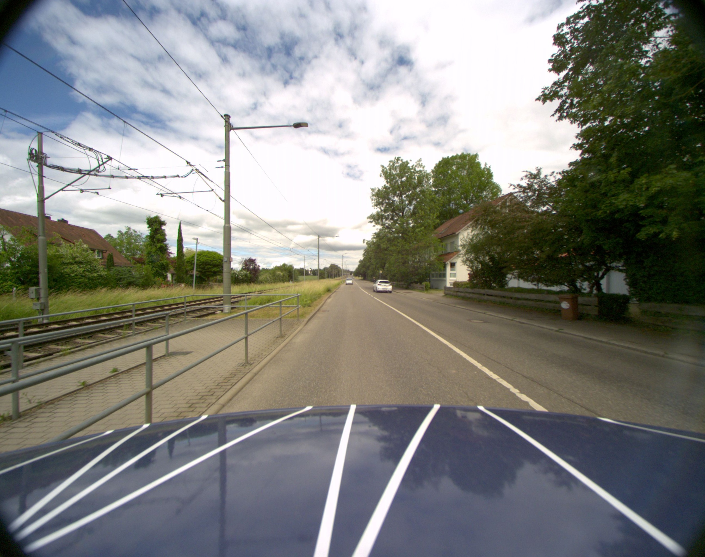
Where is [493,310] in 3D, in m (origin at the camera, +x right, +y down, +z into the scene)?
(7.02, 1.46, 12.42)

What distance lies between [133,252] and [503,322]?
184 feet

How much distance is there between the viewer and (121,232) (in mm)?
44969

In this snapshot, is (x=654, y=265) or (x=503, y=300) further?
(x=503, y=300)

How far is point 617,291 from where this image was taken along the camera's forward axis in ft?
52.4

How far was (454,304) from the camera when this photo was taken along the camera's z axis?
15.6 metres

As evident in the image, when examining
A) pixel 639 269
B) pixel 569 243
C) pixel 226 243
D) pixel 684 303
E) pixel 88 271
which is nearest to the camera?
pixel 684 303

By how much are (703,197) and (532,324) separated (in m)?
5.14

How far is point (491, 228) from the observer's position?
11.8 m

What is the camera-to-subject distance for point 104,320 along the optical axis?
11646 millimetres

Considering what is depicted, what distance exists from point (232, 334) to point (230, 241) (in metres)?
5.60

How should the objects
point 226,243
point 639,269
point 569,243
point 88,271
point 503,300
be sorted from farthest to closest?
point 88,271, point 503,300, point 226,243, point 569,243, point 639,269

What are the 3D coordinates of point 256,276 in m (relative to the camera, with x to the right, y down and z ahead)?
(-21.02, -1.09, 53.35)

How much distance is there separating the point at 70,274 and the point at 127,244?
1208 inches

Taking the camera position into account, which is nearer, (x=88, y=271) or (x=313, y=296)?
(x=313, y=296)

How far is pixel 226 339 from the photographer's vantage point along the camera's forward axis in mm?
6857

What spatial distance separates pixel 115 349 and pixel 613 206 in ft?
41.8

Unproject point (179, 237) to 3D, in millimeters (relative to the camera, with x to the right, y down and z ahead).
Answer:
(-22353, -5638, 31741)

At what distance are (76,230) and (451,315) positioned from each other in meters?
45.0

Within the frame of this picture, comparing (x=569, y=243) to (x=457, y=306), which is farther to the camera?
(x=457, y=306)

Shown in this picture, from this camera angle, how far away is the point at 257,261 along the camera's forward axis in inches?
2152

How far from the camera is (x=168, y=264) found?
95.8 ft

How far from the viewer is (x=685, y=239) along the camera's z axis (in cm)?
513
